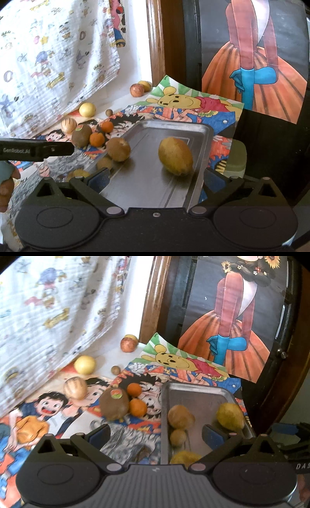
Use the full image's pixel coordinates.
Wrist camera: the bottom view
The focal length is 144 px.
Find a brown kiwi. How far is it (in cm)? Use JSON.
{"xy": [114, 405], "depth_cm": 23.4}
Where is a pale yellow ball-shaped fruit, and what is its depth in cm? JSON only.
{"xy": [85, 364], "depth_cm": 33.9}
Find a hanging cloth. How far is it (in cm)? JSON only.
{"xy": [48, 310], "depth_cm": 18.2}
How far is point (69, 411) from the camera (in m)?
0.24
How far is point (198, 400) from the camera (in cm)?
35.4
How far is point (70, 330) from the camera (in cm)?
27.0
